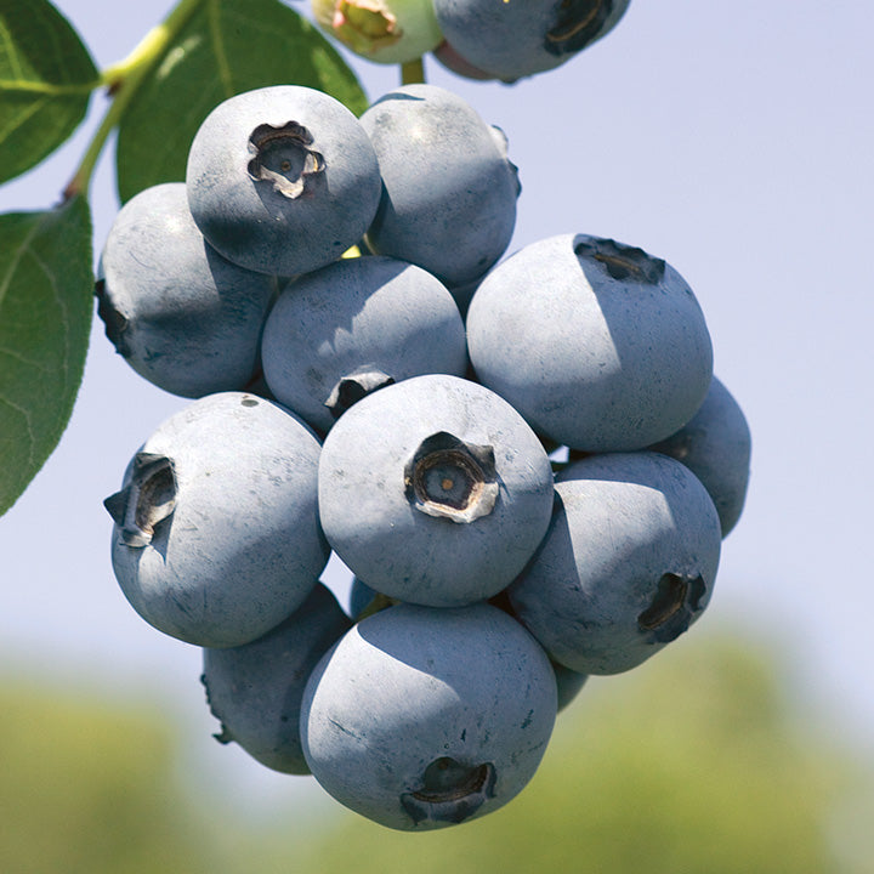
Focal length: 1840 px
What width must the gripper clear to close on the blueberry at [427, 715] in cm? about 1.7 centimeters
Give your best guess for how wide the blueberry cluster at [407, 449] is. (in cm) about 4.3 centimeters
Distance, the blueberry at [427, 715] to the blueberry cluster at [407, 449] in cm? about 1.7 centimeters
